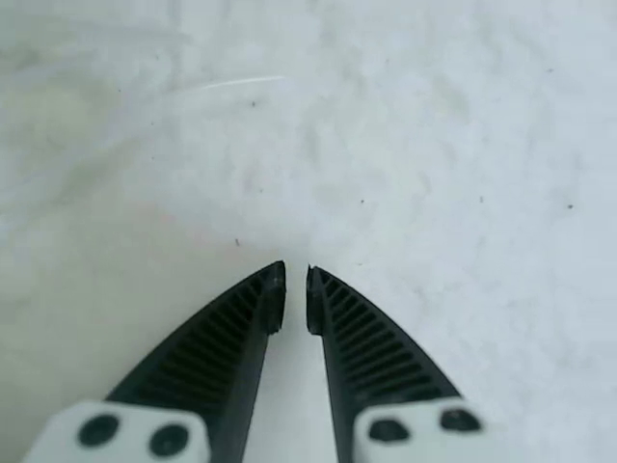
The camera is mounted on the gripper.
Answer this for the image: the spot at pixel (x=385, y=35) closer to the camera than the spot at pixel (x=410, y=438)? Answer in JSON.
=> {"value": false}
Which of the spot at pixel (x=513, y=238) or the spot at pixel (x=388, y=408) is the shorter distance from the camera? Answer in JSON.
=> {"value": "spot at pixel (x=388, y=408)"}
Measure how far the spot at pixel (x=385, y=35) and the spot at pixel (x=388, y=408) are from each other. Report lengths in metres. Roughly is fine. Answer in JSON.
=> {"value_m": 0.12}
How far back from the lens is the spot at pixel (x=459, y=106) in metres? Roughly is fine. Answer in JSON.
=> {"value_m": 0.15}
